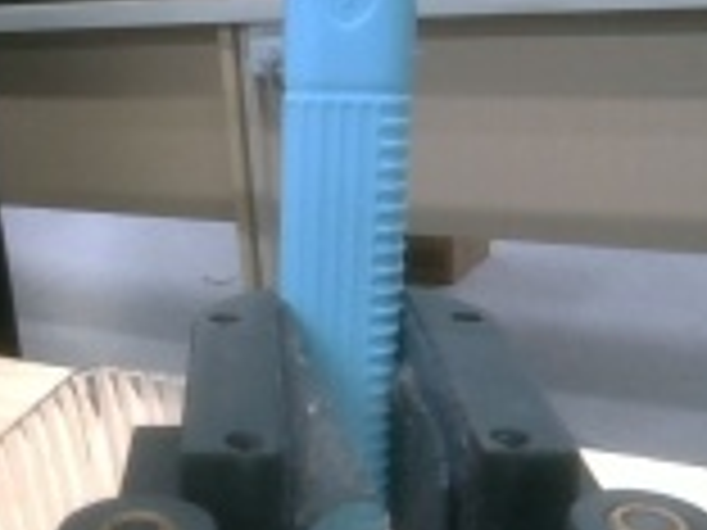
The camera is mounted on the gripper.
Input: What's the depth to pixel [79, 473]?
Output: 0.23 metres
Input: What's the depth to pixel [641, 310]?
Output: 2.17 metres
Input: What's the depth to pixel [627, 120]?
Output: 1.41 metres
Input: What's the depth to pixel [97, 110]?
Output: 1.74 metres
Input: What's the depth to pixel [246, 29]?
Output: 1.57 metres
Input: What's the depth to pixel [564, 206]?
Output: 1.48 metres
